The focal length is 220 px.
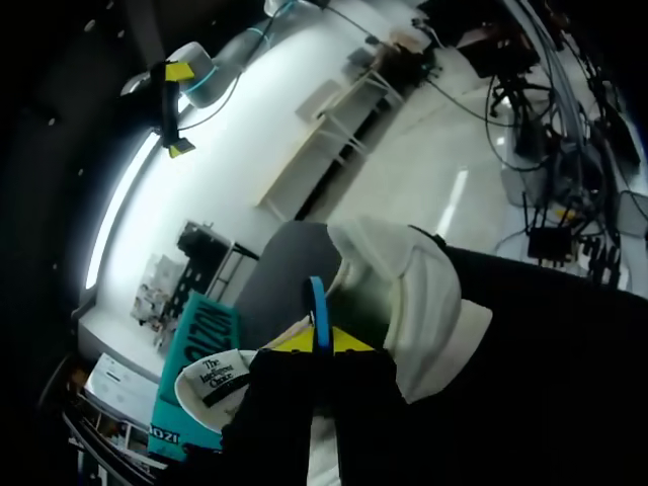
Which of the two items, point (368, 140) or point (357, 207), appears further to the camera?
point (368, 140)

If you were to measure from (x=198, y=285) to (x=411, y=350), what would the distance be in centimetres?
274.9

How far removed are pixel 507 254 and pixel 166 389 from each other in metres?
1.071

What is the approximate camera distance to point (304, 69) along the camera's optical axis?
104.72 inches

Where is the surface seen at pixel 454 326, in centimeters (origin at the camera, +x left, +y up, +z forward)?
(-7.8, -4.7, 10.7)

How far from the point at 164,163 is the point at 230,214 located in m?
1.285

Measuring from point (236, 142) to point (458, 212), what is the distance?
9.151 ft

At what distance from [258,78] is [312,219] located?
96.79 inches

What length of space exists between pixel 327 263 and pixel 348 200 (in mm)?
2086

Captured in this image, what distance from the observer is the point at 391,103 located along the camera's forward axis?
284.7 centimetres

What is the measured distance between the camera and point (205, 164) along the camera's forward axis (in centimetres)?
242.2

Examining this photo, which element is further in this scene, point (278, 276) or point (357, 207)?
point (357, 207)

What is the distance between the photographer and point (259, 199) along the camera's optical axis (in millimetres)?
2401

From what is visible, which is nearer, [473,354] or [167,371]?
[473,354]

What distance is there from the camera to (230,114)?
7.923ft

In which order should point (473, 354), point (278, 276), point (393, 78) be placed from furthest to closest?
1. point (393, 78)
2. point (278, 276)
3. point (473, 354)

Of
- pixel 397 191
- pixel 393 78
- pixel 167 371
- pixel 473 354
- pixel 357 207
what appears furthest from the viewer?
pixel 393 78

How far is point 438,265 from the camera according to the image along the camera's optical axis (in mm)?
109

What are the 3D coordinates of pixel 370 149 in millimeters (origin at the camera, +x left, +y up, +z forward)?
(-622, 1369, 2687)

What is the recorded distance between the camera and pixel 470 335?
10.8 centimetres

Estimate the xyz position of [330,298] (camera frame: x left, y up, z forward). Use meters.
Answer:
(-0.004, -0.032, 0.135)

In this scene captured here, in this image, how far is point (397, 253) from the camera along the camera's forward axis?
10.3 cm

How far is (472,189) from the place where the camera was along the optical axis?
1.048m
